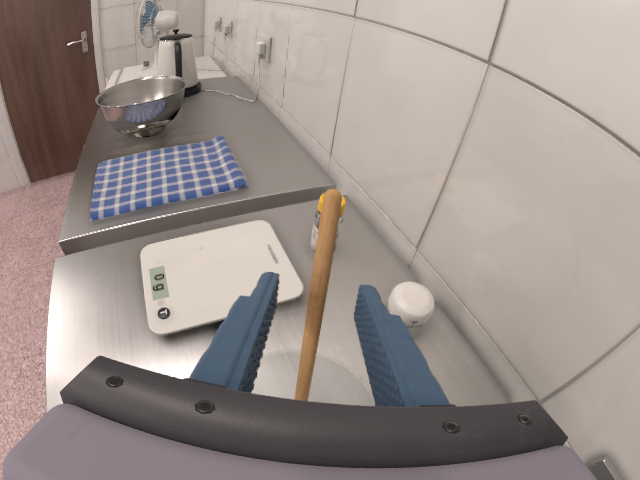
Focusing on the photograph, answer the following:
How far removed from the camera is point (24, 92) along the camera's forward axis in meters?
1.429

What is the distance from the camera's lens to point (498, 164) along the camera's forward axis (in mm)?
330

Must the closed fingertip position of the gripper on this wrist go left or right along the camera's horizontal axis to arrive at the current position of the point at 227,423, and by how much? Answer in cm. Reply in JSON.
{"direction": "left", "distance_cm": 1.8}

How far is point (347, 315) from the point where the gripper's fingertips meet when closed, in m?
0.251

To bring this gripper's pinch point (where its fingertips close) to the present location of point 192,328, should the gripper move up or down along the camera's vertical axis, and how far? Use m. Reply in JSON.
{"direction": "down", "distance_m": 0.080}

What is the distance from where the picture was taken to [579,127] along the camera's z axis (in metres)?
0.227

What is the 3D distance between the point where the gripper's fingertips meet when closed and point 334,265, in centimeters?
30.5

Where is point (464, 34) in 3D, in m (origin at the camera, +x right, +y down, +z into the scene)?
(0.177, -0.251, 0.311)

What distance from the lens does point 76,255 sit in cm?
44.0

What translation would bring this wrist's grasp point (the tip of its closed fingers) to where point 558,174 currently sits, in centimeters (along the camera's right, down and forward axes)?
(24.6, -10.3, 5.7)

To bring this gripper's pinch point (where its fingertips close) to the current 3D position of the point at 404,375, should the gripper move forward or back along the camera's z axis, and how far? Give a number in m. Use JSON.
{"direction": "back", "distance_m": 0.100}

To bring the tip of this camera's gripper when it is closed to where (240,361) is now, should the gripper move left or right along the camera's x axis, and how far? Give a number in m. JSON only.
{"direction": "left", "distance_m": 0.025}

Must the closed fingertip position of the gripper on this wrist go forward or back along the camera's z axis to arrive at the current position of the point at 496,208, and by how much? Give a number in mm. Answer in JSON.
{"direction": "forward", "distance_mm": 142}

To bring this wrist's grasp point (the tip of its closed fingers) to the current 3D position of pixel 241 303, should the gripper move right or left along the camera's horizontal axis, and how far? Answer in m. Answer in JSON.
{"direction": "left", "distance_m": 0.035}

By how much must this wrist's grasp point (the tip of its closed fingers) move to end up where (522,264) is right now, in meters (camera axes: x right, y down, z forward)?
(0.240, -0.007, 0.122)

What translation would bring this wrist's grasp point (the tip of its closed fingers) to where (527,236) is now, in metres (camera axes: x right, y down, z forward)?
(0.237, -0.040, 0.109)

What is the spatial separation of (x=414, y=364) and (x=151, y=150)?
2.551 feet

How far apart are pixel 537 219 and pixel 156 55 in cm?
164.9

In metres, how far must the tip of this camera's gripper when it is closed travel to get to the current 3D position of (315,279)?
0.015

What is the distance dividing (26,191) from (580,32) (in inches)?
120.13
